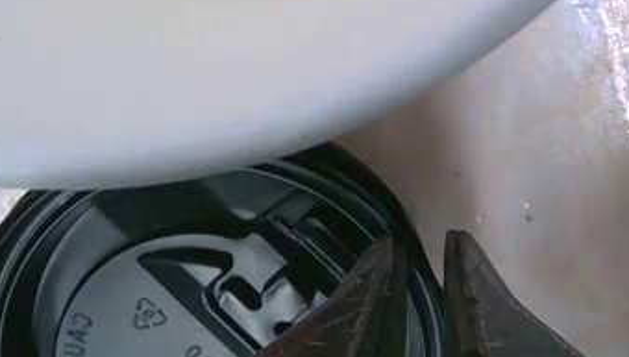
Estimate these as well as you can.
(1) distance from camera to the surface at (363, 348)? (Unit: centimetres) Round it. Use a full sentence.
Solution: The distance from the camera to the surface at (363, 348) is 9 cm.
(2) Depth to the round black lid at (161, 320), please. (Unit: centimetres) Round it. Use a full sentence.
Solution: From the look of it, the round black lid at (161, 320) is 17 cm from the camera.
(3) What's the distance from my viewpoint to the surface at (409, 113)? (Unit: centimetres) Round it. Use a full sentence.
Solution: The surface at (409, 113) is at a depth of 18 cm.
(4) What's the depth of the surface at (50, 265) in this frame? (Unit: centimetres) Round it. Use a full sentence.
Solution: The depth of the surface at (50, 265) is 17 cm.
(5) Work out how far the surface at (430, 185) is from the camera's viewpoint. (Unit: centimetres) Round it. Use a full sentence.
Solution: Measured from the camera, the surface at (430, 185) is 18 cm away.
